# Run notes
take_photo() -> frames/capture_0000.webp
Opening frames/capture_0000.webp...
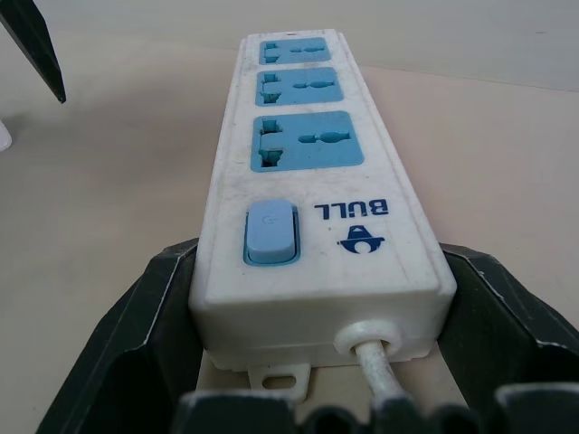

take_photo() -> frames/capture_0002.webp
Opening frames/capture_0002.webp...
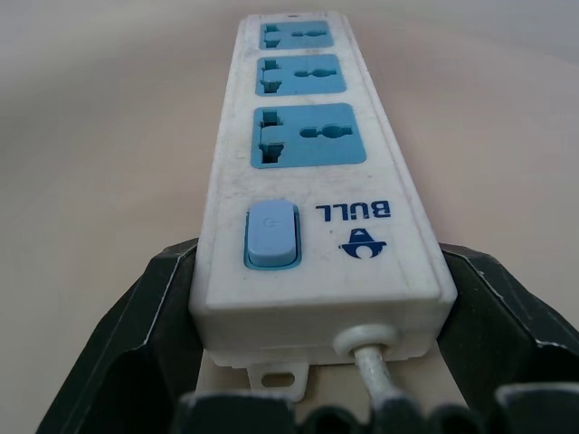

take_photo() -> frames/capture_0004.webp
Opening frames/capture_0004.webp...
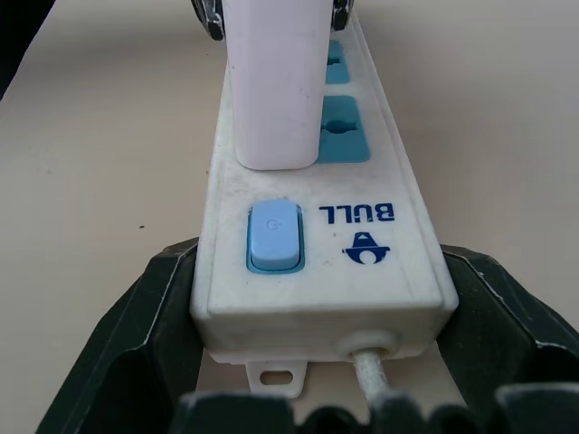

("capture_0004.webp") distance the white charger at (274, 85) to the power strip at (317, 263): 40 mm.
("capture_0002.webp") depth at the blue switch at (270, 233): 79 mm.
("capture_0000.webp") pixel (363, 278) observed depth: 72 mm.
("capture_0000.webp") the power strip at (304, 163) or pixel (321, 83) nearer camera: The power strip at (304, 163).
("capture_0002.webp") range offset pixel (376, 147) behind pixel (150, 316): 43 mm.
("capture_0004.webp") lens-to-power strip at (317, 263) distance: 77 mm.
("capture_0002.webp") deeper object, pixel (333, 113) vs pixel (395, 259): Pixel (333, 113).
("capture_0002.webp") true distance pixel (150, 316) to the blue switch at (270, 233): 30 mm.
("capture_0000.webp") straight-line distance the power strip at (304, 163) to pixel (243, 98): 51 mm.
